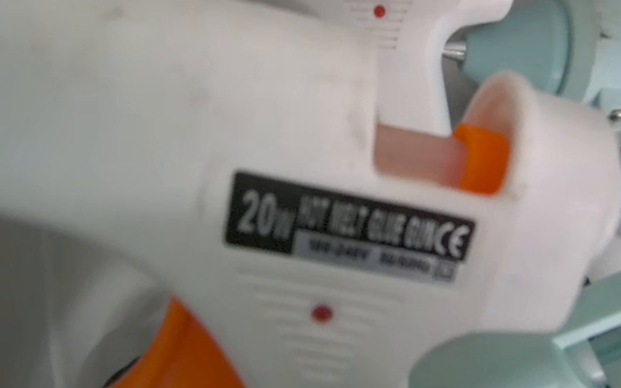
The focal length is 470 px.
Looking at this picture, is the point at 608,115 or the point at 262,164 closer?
the point at 262,164

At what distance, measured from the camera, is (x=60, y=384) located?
0.441ft

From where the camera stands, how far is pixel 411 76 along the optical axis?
0.110 metres

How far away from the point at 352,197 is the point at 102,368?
0.374ft

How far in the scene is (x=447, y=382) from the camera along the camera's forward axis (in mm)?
110

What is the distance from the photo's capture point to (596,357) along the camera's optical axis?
0.099m

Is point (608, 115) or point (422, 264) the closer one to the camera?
point (422, 264)

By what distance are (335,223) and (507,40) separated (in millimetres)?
87

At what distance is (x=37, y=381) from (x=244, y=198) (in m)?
0.106

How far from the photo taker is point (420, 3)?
0.347ft

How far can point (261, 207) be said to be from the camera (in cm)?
5.6

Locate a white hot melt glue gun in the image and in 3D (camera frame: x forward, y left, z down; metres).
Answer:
(106, 116), at (0.053, 0.022, -0.008)

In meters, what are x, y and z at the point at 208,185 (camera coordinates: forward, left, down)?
(0.055, 0.012, -0.001)

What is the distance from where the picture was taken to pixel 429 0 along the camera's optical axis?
0.345 feet

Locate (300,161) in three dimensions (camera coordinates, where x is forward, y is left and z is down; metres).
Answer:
(0.055, 0.001, -0.004)

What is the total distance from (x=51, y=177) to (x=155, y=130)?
0.012 m

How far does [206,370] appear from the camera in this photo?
0.255 ft
